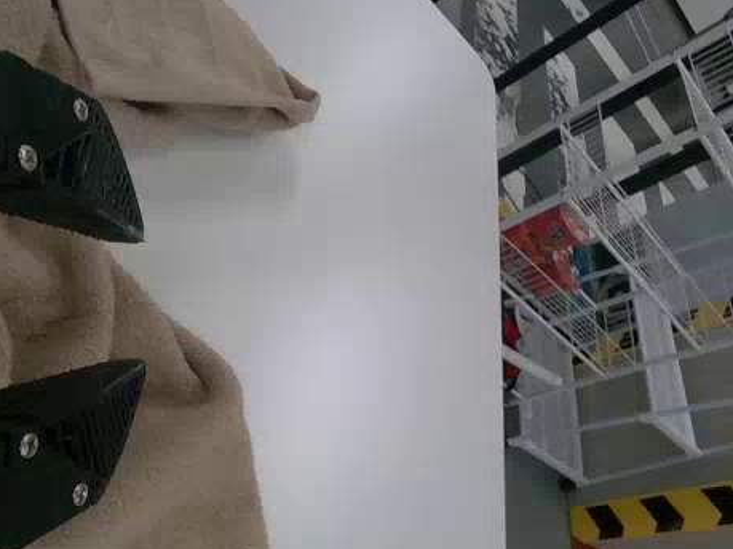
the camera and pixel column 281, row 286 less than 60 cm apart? Yes.
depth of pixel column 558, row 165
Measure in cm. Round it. In camera coordinates, pixel column 558, row 165 has a depth of 324 cm.
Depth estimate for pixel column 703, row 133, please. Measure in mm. The distance from the camera to pixel column 703, row 133 is 1143 mm.
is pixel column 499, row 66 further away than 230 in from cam No.
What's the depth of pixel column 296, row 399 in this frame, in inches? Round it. In camera coordinates, pixel column 296, row 399 has a depth of 14 in.
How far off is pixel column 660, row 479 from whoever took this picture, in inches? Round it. The depth of pixel column 660, row 479 is 77 in.
